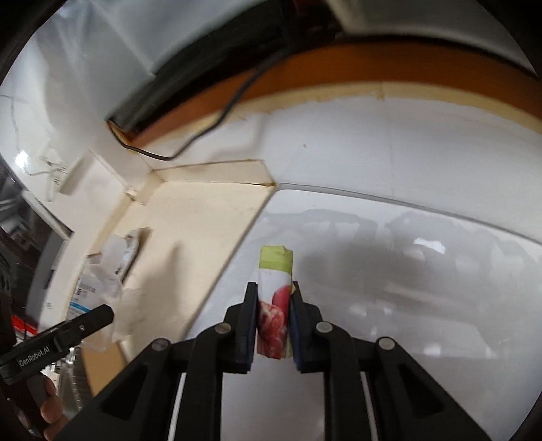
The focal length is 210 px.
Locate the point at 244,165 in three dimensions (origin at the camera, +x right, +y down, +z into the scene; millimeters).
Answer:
(-37, -90, 266)

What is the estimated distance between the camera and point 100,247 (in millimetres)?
494

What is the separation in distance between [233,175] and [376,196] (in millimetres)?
203

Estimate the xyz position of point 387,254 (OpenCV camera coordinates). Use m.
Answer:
(0.099, 0.019, 0.159)

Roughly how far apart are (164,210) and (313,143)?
0.338m

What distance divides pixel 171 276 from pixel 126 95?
239 millimetres

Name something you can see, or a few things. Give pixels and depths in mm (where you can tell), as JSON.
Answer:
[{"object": "packet", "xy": [274, 292], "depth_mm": 101}, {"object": "bottle", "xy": [91, 288]}]

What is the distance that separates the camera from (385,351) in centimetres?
5.9

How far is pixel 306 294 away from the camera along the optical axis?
0.567ft

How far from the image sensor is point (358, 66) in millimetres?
93

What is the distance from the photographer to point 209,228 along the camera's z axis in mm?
281

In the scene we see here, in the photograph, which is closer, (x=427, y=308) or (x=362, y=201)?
(x=427, y=308)

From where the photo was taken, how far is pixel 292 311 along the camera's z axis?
9.4 cm

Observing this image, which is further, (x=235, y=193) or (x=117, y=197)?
(x=117, y=197)

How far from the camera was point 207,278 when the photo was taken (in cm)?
23.1

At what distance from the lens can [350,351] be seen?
0.202 ft

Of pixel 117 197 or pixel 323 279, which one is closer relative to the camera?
pixel 323 279

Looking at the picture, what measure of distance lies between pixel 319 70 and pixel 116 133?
0.499m
